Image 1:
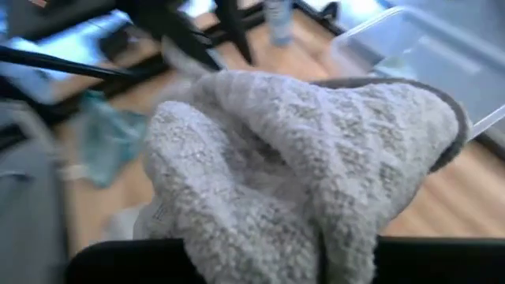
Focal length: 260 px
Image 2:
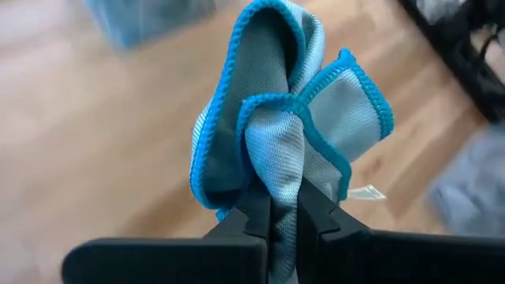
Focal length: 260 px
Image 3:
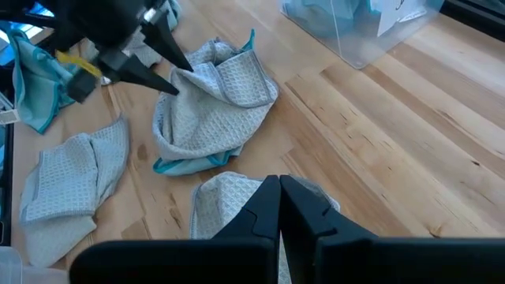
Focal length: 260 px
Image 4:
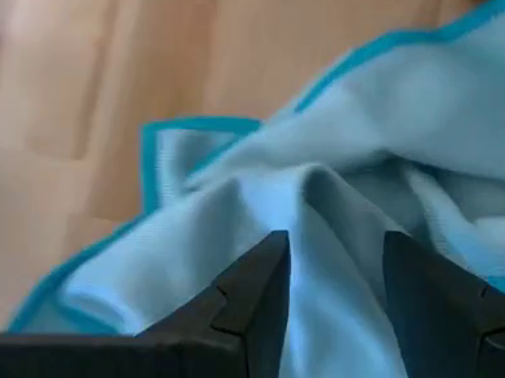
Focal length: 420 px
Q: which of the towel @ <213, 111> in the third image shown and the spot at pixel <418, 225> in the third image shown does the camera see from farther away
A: towel @ <213, 111> in the third image shown
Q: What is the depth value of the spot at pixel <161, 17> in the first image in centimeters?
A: 21.4
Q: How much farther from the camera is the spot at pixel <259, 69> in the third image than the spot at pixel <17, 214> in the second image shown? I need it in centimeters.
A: 10.4
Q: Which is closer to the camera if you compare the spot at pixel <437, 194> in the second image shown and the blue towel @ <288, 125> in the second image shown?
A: blue towel @ <288, 125> in the second image shown
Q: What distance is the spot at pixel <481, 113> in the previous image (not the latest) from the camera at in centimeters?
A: 28.2
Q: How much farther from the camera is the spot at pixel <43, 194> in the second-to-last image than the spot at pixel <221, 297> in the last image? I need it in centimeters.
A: 27.8
